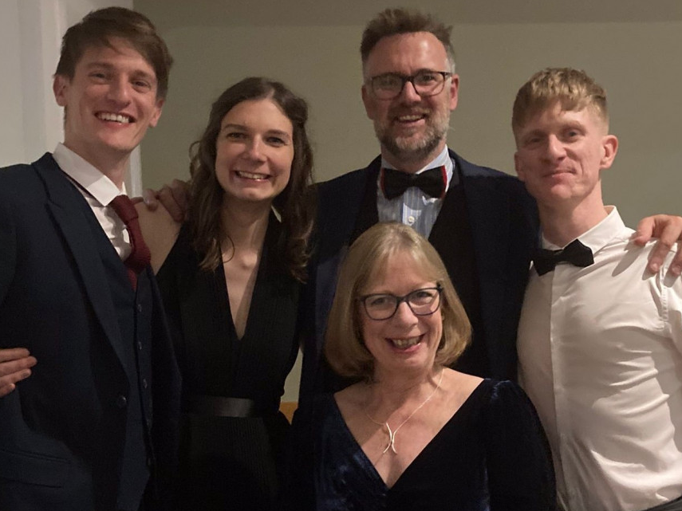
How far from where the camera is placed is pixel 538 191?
1.77 meters

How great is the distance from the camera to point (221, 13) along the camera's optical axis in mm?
3787

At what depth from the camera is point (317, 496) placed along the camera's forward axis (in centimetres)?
159

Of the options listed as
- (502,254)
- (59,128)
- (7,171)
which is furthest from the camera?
(59,128)

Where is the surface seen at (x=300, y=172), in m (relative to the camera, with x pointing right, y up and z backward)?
(-0.11, 0.23, -2.05)

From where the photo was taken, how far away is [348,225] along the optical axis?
6.76 ft

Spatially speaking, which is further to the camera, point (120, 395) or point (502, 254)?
point (502, 254)

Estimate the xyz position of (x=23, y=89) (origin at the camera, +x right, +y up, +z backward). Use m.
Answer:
(-1.09, 0.57, -2.56)

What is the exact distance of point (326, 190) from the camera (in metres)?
2.16

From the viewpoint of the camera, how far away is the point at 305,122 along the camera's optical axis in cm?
205

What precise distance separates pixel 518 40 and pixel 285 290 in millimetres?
2416

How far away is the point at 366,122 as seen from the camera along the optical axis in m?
3.79

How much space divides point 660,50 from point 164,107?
8.38 ft

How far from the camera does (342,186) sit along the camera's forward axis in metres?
2.16

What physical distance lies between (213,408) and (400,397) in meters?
0.50

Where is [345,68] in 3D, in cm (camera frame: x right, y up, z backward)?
(3, 96, -379)

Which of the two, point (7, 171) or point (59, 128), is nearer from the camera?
point (7, 171)

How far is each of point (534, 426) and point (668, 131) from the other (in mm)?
2746

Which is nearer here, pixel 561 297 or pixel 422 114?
pixel 561 297

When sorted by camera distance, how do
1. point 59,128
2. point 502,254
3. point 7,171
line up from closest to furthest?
1. point 7,171
2. point 502,254
3. point 59,128

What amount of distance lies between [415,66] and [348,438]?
110 cm

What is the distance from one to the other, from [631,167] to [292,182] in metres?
2.38

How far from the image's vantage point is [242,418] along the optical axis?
1.86 metres
